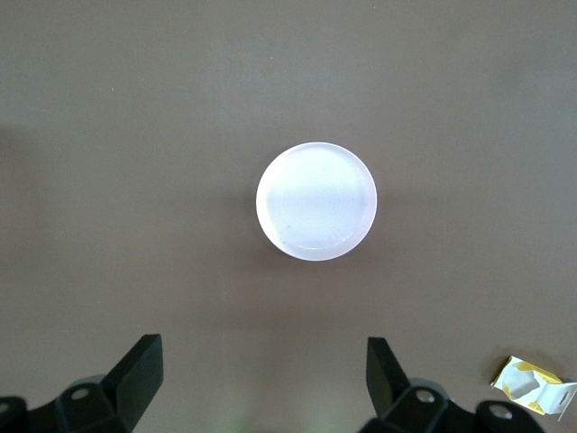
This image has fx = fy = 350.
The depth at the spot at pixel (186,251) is 57 cm.
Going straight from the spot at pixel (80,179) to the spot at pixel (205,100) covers 24 cm.
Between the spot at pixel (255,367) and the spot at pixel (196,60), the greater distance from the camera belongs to the spot at pixel (255,367).
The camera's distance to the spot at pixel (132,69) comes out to 51 cm.
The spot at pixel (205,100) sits 52 cm from the camera.
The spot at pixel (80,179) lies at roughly 55 cm from the camera.
